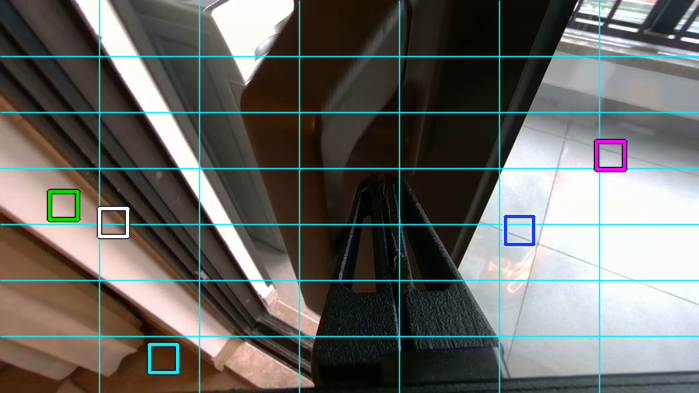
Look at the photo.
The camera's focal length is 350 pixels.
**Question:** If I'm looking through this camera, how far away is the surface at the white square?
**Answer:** 55.5 centimetres

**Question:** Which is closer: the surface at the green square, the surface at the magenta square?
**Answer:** the surface at the green square

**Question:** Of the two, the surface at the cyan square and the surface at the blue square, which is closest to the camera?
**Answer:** the surface at the cyan square

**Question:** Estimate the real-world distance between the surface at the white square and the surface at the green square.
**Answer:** 8.4 centimetres

